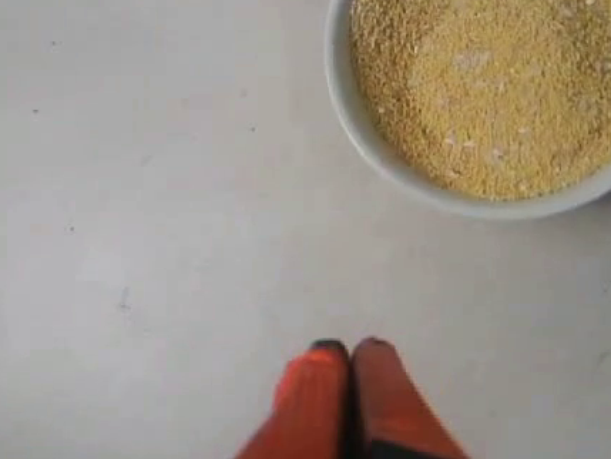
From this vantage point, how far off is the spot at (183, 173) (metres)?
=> roughly 0.321 metres
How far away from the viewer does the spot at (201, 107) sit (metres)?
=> roughly 0.320 metres
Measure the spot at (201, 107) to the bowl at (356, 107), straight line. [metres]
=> roughly 0.091 metres
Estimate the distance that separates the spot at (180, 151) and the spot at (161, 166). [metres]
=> roughly 0.011 metres
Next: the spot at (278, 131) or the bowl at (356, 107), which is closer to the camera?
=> the bowl at (356, 107)
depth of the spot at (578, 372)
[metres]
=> roughly 0.281 metres
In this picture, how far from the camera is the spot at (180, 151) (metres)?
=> roughly 0.322 metres
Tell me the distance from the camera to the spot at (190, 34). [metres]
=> roughly 0.323 metres
